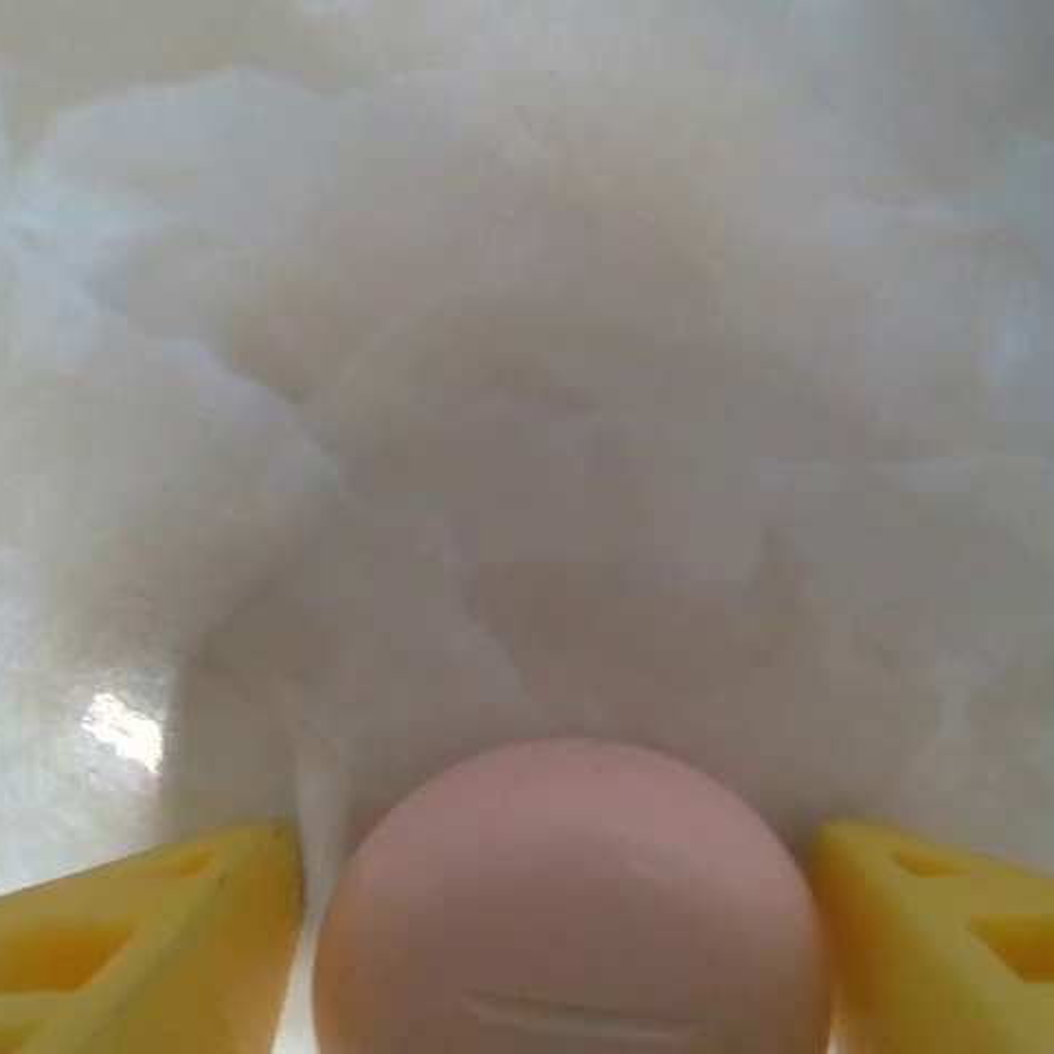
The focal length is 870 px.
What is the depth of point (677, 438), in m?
0.08
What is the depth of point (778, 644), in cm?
8.9
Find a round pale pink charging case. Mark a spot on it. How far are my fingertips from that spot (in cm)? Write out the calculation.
Where the fingertips would meet: pixel (555, 862), depth ≈ 9.3 cm
Round pale pink charging case: pixel (572, 894), depth ≈ 7.5 cm
Forward = object depth - fingertip depth = 7.5 - 9.3 = -1.8 cm
Right of the fingertips ≈ 0.1 cm
Down from the fingertips ≈ -0.4 cm
Straight-line distance = sqrt(forward^2 + right^2 + down^2) = sqrt((-1.8)^2 + 0.1^2 + (-0.4)^2) = 1.8 cm
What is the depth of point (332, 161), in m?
0.08
